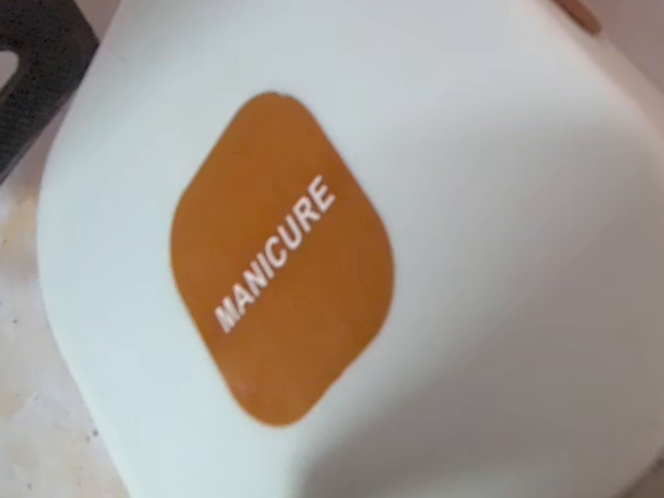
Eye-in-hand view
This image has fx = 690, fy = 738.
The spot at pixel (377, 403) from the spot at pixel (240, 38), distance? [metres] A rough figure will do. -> 0.05 m
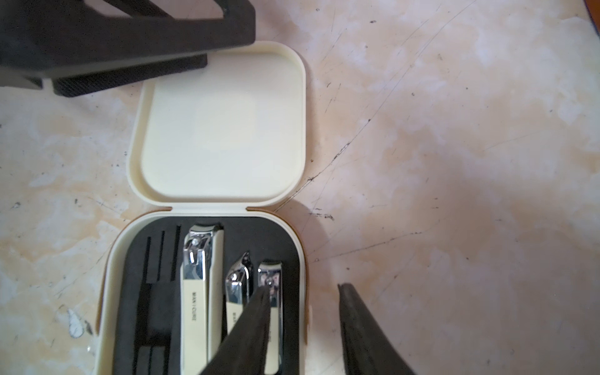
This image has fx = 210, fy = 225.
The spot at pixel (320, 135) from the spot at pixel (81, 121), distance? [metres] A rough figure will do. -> 0.16 m
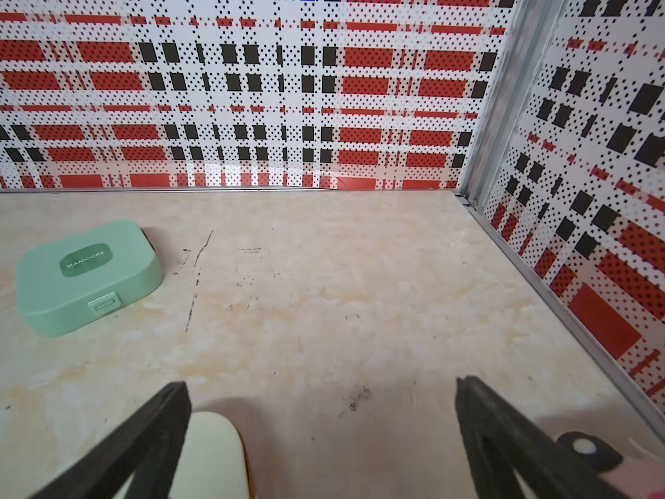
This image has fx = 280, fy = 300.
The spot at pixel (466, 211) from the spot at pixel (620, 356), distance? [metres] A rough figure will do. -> 0.24 m
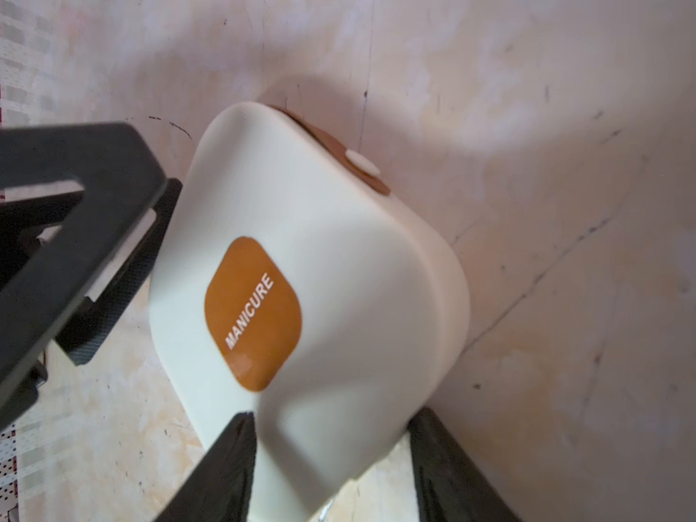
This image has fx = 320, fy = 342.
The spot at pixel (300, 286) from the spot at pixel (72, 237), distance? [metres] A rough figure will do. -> 0.05 m
